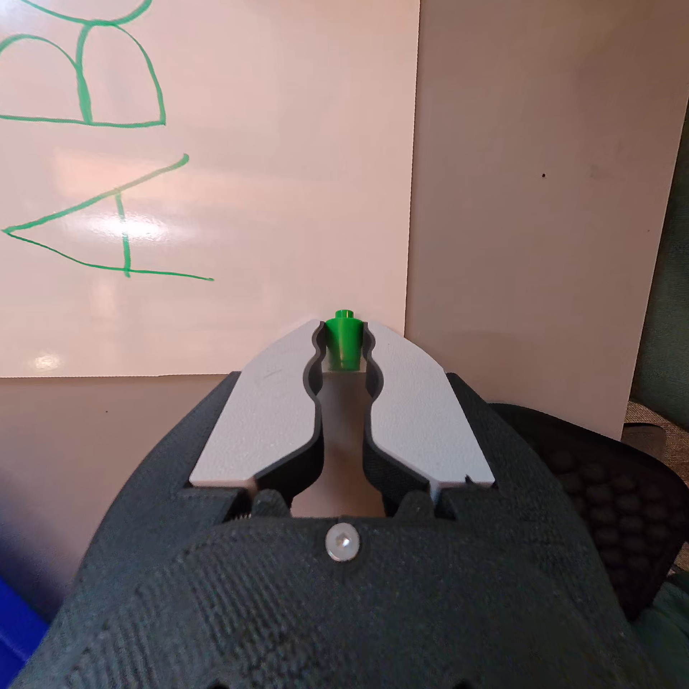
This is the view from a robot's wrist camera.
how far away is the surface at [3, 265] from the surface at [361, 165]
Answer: roughly 16.7 centimetres
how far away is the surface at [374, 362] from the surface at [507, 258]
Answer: roughly 10.9 centimetres
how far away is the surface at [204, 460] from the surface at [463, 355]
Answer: roughly 13.8 centimetres
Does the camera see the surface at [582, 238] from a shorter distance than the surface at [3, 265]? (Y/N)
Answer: N
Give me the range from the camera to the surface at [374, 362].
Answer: roughly 10.0 centimetres
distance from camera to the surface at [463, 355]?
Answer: roughly 16.1 centimetres
